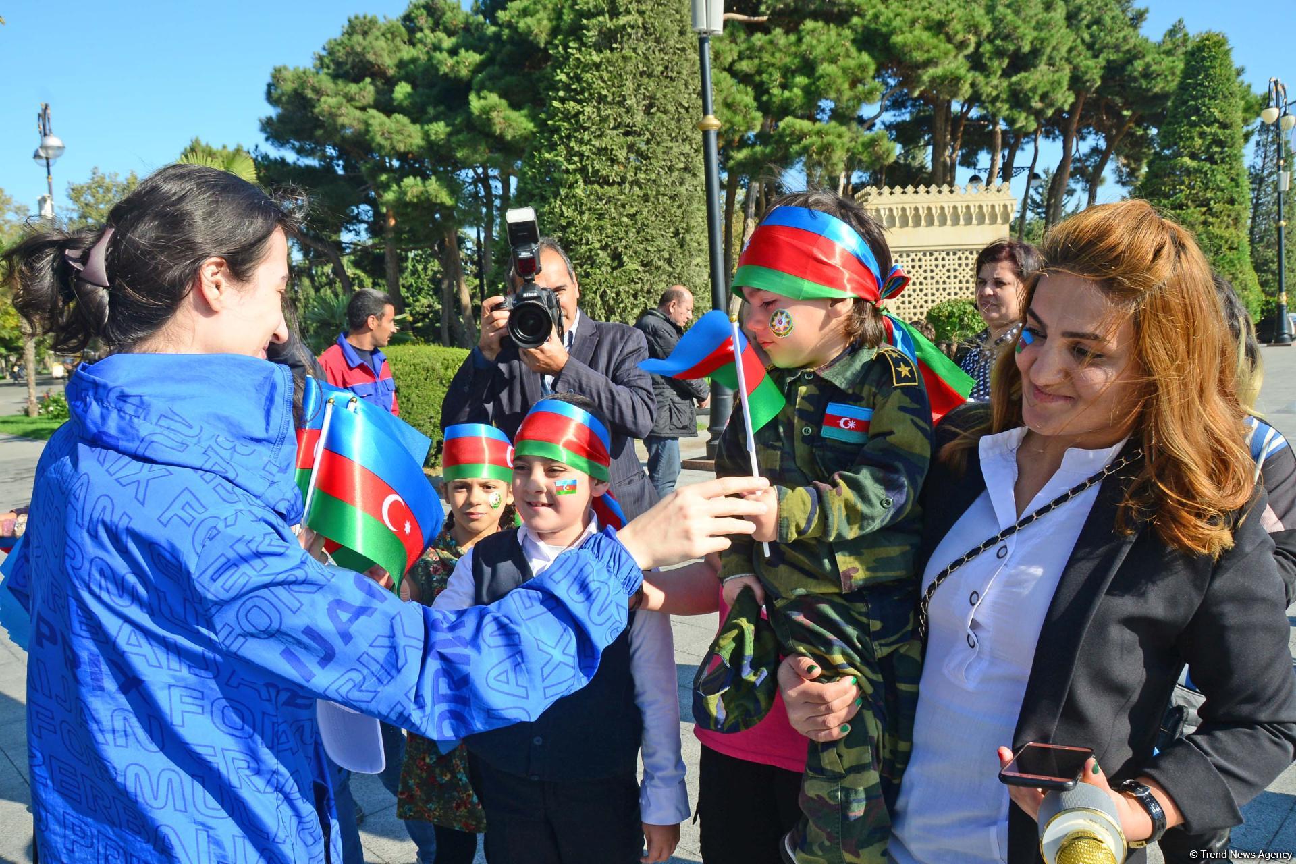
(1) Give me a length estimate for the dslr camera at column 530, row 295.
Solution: I'd put the dslr camera at column 530, row 295 at 0.29 metres.
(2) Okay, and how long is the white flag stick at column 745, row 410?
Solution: Around 0.30 metres, longest side.
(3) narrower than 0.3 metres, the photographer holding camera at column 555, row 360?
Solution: No
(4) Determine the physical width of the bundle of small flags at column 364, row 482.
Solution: 0.17 metres, roughly.
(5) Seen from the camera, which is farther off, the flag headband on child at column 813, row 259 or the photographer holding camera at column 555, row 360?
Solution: I think the photographer holding camera.
